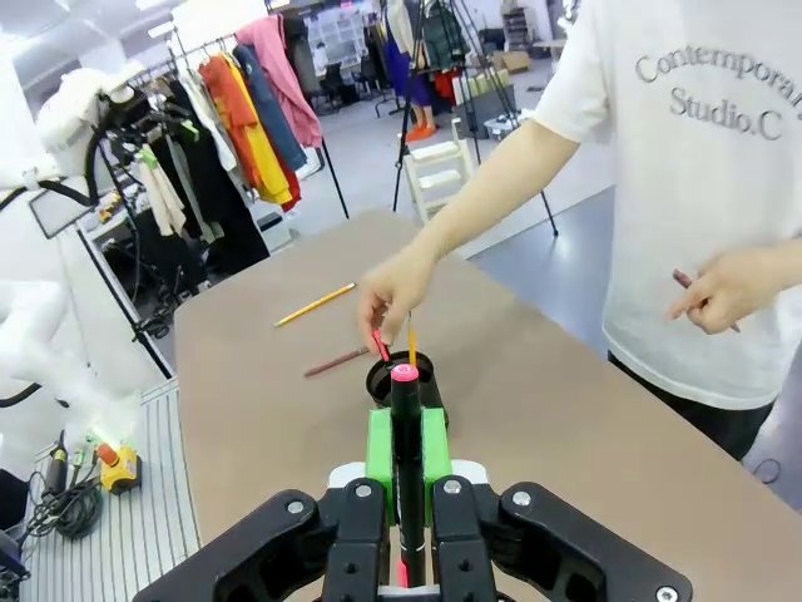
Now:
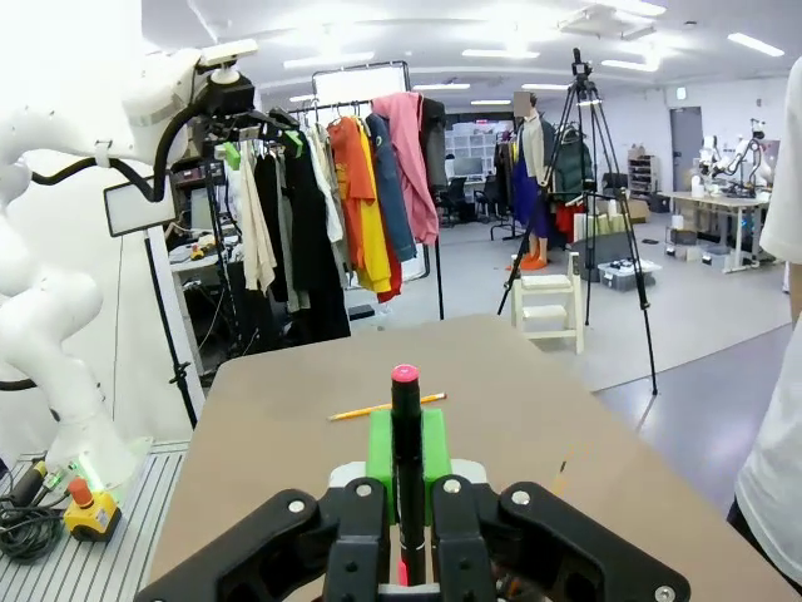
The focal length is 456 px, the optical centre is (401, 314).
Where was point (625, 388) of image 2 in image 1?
[529, 232]
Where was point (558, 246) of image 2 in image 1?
[443, 110]
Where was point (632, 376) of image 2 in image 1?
[532, 222]
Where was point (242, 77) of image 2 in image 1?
[135, 89]
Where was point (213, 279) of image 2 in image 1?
[124, 233]
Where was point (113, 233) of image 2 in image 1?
[48, 236]
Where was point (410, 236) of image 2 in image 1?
[297, 145]
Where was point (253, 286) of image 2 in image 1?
[168, 231]
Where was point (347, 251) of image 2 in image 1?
[243, 173]
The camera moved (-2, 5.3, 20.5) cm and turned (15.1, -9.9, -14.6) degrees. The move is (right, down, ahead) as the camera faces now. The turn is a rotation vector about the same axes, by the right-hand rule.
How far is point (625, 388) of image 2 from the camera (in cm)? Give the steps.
In image 1: (529, 232)
Lens distortion: too large to triangulate
Depth by eye ≈ 232.9 cm
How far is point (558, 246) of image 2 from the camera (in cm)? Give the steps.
In image 1: (443, 110)
Lens distortion: too large to triangulate
Depth by eye ≈ 501.2 cm
